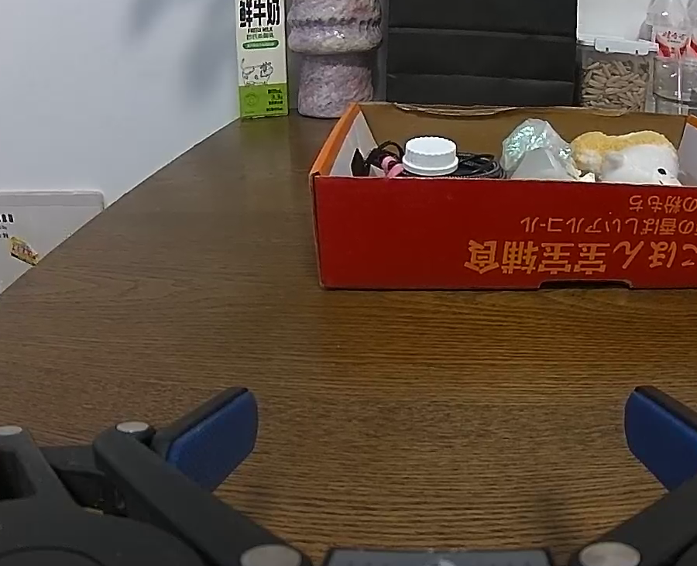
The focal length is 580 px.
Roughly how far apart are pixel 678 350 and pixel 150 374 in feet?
0.938

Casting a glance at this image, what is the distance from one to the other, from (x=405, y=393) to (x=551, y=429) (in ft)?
0.233

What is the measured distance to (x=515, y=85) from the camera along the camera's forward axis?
0.731 meters

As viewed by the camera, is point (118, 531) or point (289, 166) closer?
point (118, 531)

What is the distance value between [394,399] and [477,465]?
2.18 inches

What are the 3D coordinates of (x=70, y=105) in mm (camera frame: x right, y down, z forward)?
(-560, -332, 1008)

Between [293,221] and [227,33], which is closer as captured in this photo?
[293,221]

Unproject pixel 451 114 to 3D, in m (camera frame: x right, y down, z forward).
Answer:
(0.095, -0.158, 0.521)

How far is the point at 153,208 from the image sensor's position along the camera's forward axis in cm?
51.4

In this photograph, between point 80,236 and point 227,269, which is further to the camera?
point 80,236

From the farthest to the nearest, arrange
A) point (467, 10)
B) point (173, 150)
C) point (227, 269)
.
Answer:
point (173, 150), point (467, 10), point (227, 269)

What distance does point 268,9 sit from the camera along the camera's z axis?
2.522 ft

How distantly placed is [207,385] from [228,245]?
17.0 cm

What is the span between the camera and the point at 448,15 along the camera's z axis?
714mm

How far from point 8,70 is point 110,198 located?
367mm

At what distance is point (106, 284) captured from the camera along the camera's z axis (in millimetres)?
388

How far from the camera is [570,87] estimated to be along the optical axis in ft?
2.345

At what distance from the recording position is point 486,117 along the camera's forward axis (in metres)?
0.518

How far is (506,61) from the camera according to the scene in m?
0.722

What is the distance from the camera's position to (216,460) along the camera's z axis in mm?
122

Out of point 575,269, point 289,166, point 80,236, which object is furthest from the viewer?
point 289,166

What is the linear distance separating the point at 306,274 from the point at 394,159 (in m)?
0.125

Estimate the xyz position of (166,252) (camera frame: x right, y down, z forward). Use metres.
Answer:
(-0.140, -0.022, 0.430)
